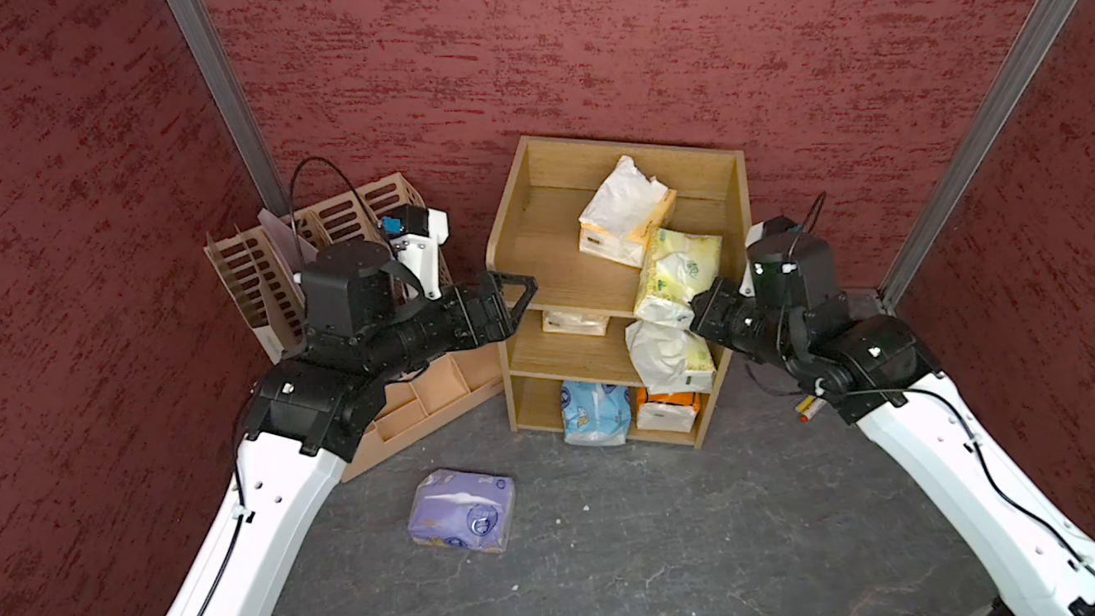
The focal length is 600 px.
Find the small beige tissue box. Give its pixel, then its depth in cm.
(554, 323), 91.8 cm
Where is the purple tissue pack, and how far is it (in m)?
(468, 509), 0.863 m
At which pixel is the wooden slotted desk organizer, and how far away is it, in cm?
(408, 399), 98.2 cm
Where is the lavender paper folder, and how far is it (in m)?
(294, 250), 0.950 m
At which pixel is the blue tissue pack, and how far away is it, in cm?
(592, 413), 96.9 cm
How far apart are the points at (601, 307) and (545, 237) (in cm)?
16.0
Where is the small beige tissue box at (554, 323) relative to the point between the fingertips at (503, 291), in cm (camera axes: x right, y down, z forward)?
4.7, 2.6, 25.6
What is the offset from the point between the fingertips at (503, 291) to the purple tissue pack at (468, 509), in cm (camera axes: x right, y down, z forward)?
-7.5, 29.6, 20.0
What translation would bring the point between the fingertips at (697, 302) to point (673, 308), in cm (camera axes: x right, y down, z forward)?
-2.8, 0.7, -0.2
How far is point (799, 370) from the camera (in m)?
0.51
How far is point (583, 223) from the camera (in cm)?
79.7
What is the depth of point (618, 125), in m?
0.98
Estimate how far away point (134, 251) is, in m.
0.76
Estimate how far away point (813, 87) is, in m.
0.93
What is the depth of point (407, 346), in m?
0.54
